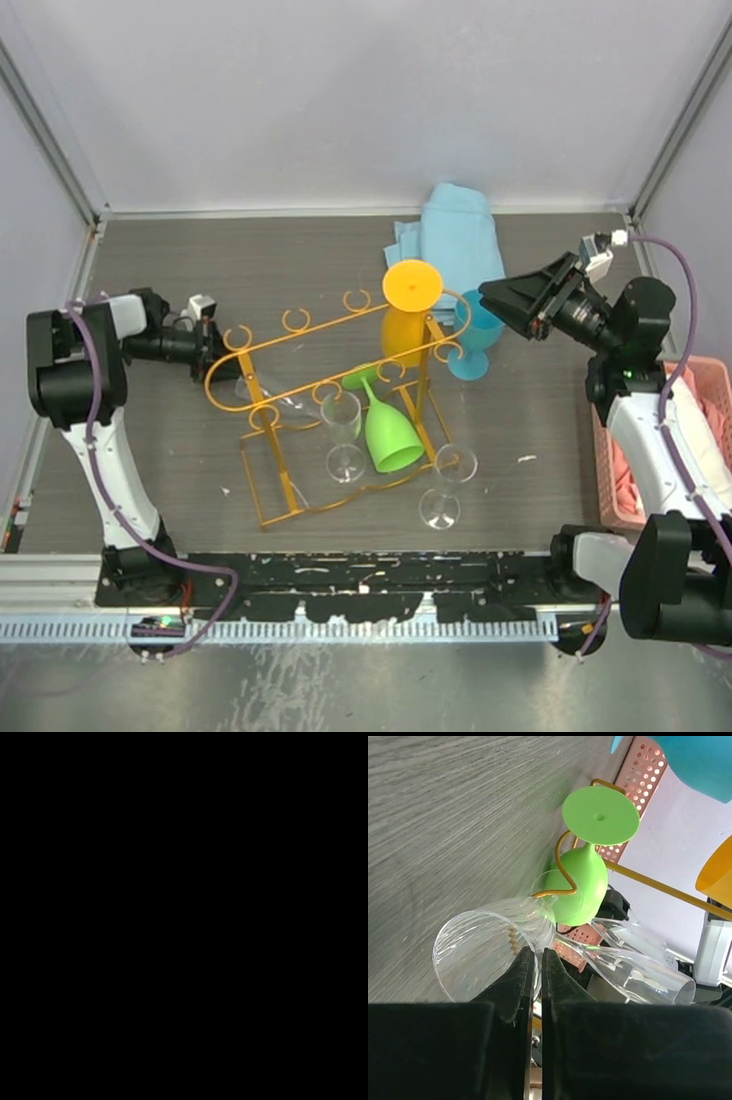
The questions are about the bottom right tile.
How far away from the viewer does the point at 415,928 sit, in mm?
Approximately 133 mm

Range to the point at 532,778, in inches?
Approximately 7 in

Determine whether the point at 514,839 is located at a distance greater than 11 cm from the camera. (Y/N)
Y

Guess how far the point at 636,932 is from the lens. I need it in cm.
Approximately 70 cm

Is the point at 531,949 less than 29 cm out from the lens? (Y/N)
Y

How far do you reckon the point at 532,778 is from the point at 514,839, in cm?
Approximately 4 cm

